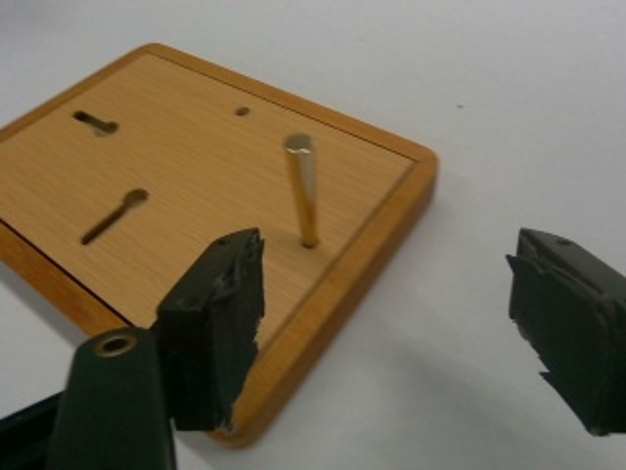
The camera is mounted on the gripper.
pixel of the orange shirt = Not in view
measured depth of the spot at pixel (405, 192) = 15.2 cm
thin brass peg (x, y) = (304, 190)
the spot at pixel (503, 412) distance from lens = 12.3 cm
